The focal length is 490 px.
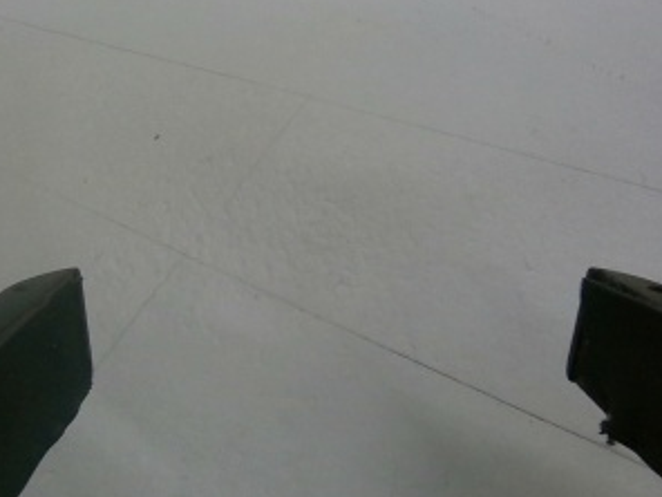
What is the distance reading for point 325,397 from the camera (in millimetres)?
144

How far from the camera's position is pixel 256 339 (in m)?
0.155

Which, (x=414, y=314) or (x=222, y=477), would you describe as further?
(x=414, y=314)

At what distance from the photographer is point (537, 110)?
20.5 centimetres

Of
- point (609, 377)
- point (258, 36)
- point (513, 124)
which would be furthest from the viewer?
point (258, 36)

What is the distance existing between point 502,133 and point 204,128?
12.3cm

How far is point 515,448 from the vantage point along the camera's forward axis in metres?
0.135

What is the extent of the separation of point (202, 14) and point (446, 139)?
0.158m

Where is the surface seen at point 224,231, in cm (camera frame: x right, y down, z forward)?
(-4.0, -0.6, 17.9)

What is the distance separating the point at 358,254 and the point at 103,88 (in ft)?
0.522

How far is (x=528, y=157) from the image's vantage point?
192 millimetres

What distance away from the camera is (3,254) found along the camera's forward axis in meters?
0.179

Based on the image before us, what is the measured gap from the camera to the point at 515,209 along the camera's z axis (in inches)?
7.04

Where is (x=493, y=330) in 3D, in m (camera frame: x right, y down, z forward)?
(0.049, 0.025, 0.154)

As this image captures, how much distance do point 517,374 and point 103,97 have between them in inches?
8.46

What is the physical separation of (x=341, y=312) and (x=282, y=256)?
0.098ft

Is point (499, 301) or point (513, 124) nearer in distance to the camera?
point (499, 301)

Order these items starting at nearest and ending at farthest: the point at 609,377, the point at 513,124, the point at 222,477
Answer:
the point at 609,377 < the point at 222,477 < the point at 513,124

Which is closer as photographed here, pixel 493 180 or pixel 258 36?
pixel 493 180

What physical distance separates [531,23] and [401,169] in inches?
4.31

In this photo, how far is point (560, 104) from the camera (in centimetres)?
20.6

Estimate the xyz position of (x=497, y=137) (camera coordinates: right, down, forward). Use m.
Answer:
(0.064, -0.043, 0.198)

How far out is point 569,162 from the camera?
0.189 metres
